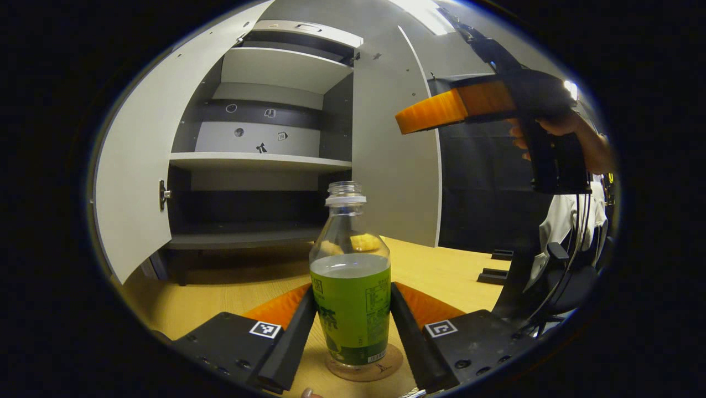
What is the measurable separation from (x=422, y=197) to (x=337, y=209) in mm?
242

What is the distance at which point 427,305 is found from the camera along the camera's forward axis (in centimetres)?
9.3

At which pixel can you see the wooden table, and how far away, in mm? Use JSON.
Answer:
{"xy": [220, 293], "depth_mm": 272}

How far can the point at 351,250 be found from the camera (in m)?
0.11

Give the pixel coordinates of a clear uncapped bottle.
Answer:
[351,287]

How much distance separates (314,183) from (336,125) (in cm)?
26.5

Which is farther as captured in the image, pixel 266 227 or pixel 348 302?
pixel 266 227

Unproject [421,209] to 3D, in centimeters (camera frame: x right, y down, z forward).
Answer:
(13.1, 2.3, 32.1)

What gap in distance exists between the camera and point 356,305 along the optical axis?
9.8 centimetres

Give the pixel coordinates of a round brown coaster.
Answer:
(365, 368)

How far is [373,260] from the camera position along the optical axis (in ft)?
0.36

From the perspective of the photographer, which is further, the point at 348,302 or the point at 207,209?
the point at 207,209

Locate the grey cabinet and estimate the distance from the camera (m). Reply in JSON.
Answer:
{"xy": [259, 160], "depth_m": 0.350}

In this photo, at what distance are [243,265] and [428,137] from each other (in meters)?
0.64

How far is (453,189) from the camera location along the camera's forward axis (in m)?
1.02

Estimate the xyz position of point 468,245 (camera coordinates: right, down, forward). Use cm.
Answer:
(74.3, 33.8, 92.9)

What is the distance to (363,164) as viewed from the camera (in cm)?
46.0

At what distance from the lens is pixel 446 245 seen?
3.430ft

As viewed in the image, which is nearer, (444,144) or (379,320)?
(379,320)

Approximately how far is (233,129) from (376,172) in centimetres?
56.7

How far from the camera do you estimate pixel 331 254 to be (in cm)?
11.1
